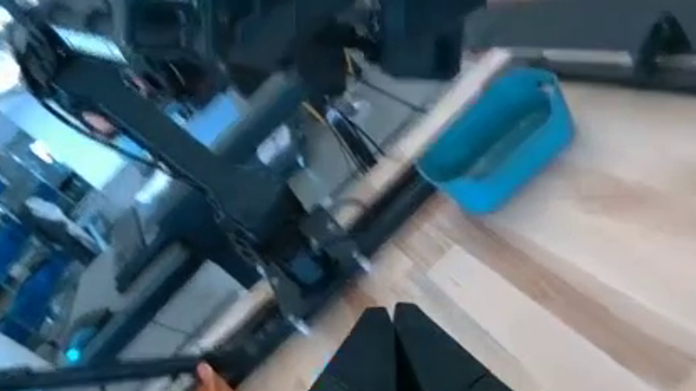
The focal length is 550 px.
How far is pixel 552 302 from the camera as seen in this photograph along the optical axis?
43.2 centimetres

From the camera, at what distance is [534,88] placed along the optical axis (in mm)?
602

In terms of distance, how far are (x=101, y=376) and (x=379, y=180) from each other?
447mm

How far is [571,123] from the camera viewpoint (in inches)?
21.92

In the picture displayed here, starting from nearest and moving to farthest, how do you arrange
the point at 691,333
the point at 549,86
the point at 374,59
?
the point at 374,59, the point at 691,333, the point at 549,86

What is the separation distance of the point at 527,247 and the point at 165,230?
74.3 centimetres

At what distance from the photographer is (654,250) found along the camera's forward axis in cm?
40.3

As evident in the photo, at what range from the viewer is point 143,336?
99.5 centimetres

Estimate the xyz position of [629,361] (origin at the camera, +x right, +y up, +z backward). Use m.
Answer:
(0.186, -0.110, -0.354)

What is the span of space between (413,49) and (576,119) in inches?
14.70

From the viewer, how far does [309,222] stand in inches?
26.83

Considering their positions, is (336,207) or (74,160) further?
(74,160)

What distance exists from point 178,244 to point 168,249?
1.14 inches

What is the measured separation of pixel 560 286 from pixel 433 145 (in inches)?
9.47

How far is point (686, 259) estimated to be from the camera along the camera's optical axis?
1.251 ft

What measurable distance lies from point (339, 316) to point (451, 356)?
0.555 meters

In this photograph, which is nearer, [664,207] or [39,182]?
[664,207]

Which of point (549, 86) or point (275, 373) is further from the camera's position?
point (275, 373)

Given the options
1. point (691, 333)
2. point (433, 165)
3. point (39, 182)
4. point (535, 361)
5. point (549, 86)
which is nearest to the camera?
point (691, 333)

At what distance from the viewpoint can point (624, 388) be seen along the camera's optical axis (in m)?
0.342

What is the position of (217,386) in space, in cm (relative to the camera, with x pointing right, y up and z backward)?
(-14.7, -21.5, -58.7)

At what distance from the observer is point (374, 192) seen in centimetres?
76.9

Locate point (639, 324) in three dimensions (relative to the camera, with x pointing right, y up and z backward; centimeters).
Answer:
(19.9, -8.9, -36.8)
